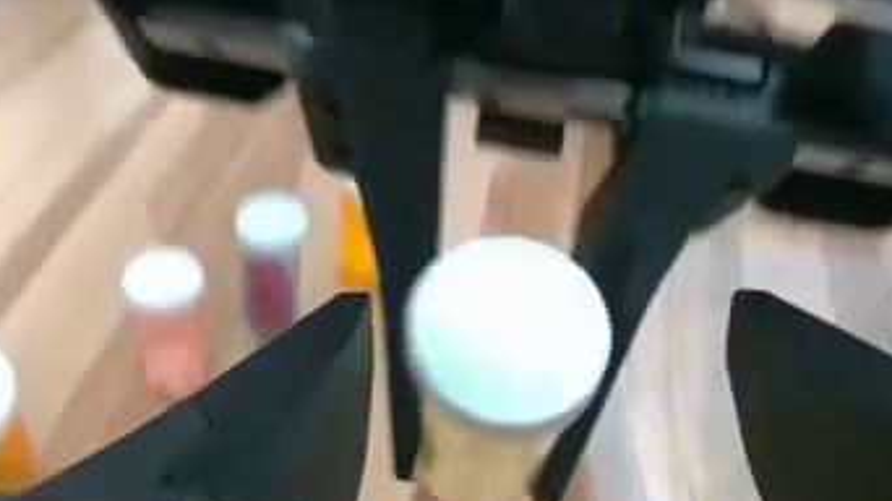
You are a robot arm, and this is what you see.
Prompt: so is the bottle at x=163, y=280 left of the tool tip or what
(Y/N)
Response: Y.

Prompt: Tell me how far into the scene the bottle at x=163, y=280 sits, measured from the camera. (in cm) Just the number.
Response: 28.8

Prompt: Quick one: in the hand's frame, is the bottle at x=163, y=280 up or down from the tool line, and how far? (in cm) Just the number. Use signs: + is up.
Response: -7.8

